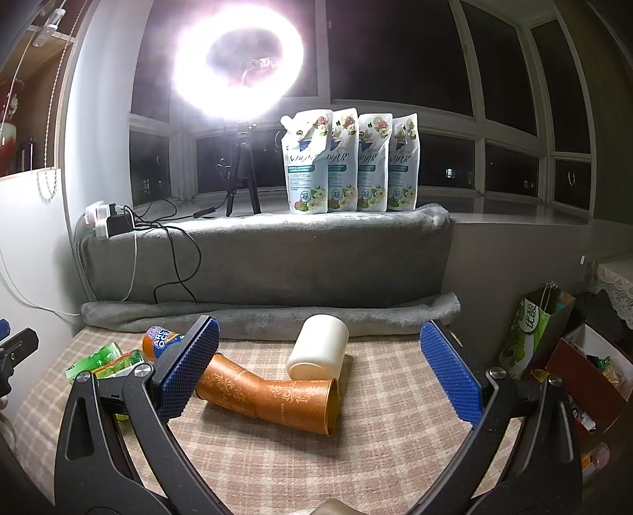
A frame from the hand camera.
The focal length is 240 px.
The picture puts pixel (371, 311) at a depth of 38.8 cm.
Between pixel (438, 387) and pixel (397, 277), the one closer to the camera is pixel (438, 387).
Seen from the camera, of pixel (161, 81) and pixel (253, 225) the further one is pixel (161, 81).
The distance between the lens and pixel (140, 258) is 38.9 cm.
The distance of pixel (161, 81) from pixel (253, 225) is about 103.2 cm.
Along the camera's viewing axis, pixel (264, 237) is 39.1 cm out.
